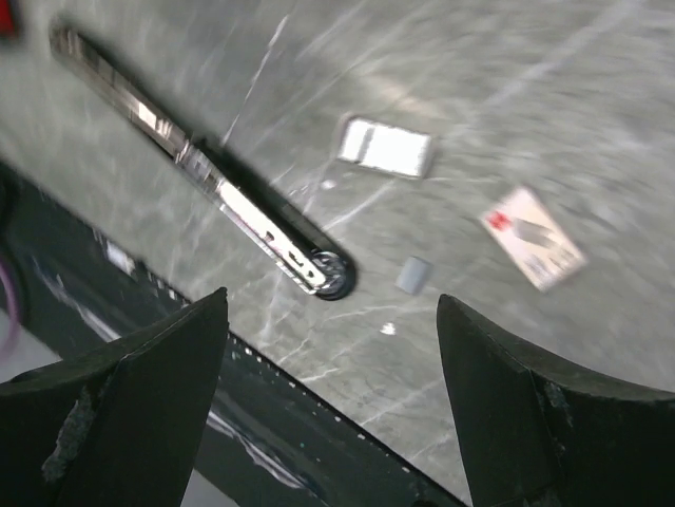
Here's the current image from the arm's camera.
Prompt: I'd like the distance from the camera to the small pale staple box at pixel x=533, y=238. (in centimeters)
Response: approx. 23.8 cm

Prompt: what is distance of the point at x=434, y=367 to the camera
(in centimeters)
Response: approx. 27.8 cm

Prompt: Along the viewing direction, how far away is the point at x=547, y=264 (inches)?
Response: approx. 9.3 in

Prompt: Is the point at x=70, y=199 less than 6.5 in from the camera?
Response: no

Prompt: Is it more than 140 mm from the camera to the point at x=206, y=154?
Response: yes

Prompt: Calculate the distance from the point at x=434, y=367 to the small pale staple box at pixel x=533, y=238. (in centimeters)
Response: approx. 10.6 cm

